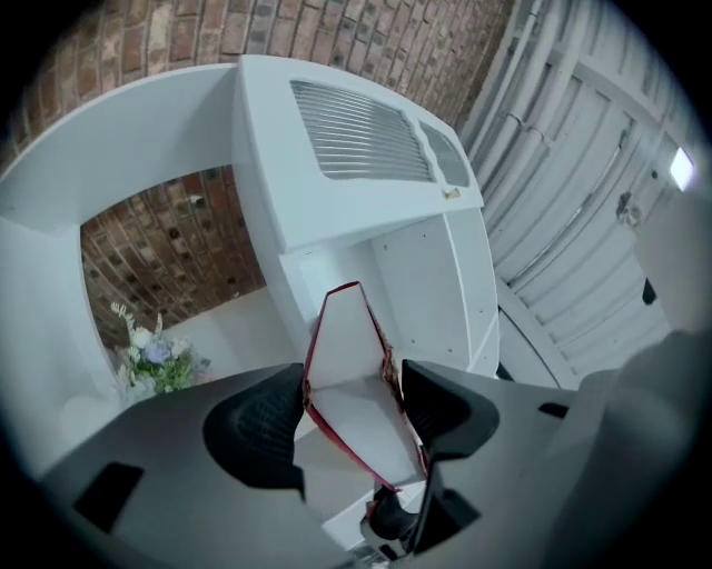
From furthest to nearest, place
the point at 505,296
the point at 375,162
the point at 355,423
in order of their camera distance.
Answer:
1. the point at 505,296
2. the point at 375,162
3. the point at 355,423

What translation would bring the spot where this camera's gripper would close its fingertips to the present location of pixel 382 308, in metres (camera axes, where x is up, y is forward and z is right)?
(-0.030, 0.418, 0.077)

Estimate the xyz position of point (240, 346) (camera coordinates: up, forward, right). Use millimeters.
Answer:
(-279, 625, -500)

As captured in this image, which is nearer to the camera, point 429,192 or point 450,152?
point 429,192

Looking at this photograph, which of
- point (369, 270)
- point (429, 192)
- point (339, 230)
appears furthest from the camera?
point (369, 270)

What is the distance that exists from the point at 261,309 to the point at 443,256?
788mm

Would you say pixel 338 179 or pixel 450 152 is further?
pixel 450 152

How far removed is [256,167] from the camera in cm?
12.0

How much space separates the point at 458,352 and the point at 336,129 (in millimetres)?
542

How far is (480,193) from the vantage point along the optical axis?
462 mm

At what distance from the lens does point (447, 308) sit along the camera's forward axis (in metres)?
0.381

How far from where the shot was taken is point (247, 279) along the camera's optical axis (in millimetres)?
733

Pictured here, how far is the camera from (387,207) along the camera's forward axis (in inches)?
7.80

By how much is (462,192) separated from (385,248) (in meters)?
0.255

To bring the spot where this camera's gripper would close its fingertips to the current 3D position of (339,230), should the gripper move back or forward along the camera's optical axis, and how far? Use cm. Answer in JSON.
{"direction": "forward", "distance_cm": 5.1}

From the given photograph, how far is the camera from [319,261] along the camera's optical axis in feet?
1.408

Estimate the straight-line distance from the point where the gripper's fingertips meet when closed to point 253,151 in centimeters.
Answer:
20.1

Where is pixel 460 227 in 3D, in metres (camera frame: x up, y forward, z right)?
(0.206, 0.551, 0.389)

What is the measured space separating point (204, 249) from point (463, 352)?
910 millimetres

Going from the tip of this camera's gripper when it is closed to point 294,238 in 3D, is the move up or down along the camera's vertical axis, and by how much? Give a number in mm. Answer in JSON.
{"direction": "up", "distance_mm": 91}

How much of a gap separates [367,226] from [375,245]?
0.324 meters

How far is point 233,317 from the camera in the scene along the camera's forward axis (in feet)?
2.264

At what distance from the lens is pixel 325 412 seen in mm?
74

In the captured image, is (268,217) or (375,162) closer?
(268,217)

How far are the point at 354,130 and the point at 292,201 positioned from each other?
0.528 ft

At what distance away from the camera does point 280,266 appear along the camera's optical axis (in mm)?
143

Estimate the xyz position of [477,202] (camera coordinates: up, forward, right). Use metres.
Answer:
(0.254, 0.435, 0.388)
